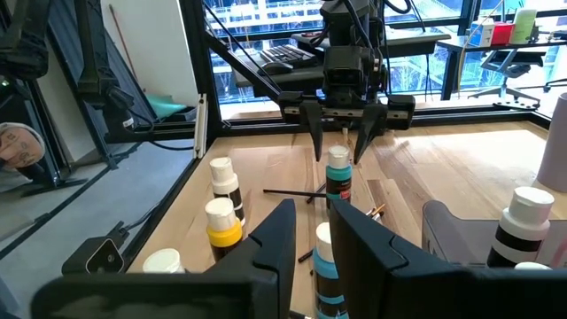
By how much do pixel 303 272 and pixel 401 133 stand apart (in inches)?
17.46

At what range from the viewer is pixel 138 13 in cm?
316.8

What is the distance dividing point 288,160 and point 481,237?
349 mm

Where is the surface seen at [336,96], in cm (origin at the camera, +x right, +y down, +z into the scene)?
(6.4, -8.6, 39.0)

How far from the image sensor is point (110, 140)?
2.338ft

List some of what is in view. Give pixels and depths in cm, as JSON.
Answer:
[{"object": "bottle", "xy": [337, 181], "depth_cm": 37.1}]

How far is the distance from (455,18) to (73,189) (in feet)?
13.903

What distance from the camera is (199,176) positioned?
53.3 cm

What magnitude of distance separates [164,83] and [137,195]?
1879mm

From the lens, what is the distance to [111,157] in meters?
2.624

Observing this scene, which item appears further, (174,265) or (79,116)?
(79,116)

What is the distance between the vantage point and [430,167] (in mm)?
504

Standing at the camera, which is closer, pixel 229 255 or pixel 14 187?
pixel 229 255

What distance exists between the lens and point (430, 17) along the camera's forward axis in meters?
3.321

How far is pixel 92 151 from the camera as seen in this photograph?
9.061 ft

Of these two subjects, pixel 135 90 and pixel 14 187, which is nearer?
pixel 14 187

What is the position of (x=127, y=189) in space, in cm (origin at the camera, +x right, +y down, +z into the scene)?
(-123.8, 22.9, 217.0)

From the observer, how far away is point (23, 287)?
1371 millimetres
